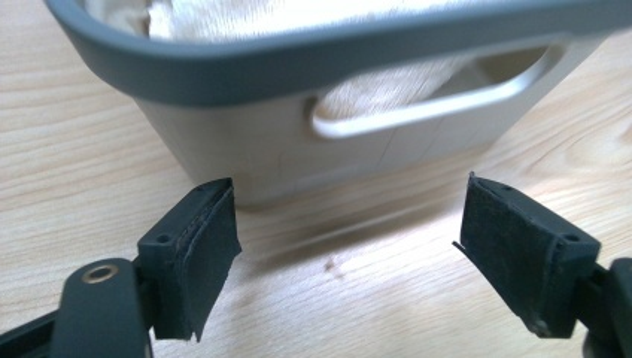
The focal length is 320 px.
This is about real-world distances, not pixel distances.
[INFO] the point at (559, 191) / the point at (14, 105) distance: 11.1 in
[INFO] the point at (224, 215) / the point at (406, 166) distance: 3.9 in
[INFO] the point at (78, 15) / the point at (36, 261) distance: 4.5 in
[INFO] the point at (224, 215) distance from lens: 3.5 in
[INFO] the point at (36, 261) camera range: 5.1 in
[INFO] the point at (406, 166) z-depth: 6.2 in
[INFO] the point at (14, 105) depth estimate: 6.5 in
